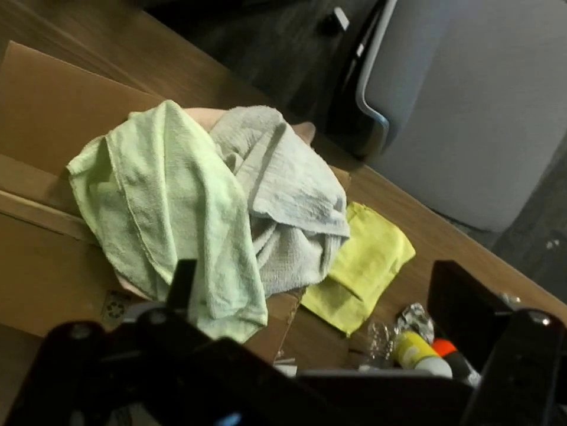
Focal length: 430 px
### Measure the whitish-grey cloth at (x=297, y=178) for me, longest side. Answer in millimeters. Reply in plain English.
I make the whitish-grey cloth at (x=297, y=178) about 235 millimeters.

### Distance, the whitish-grey cloth at (x=297, y=178) to the pale green cloth at (x=185, y=207), in millimeters? Reply in plain English.
That's roughly 131 millimeters.

### The whitish-grey cloth at (x=297, y=178) — depth, in millimeters? Reply in plain English.
Somewhere near 490 millimeters.

